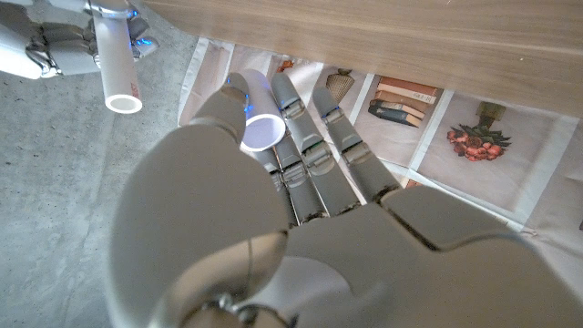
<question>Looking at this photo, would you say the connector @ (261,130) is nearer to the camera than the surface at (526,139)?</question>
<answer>yes</answer>
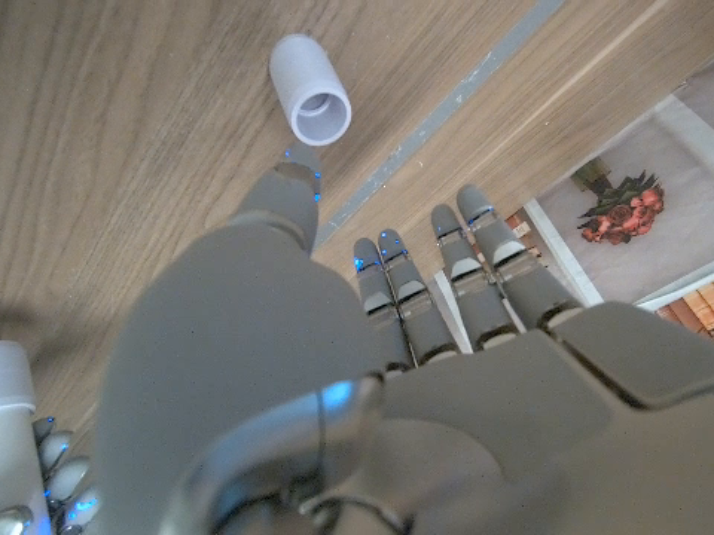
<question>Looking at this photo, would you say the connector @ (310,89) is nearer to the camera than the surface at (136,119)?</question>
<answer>yes</answer>
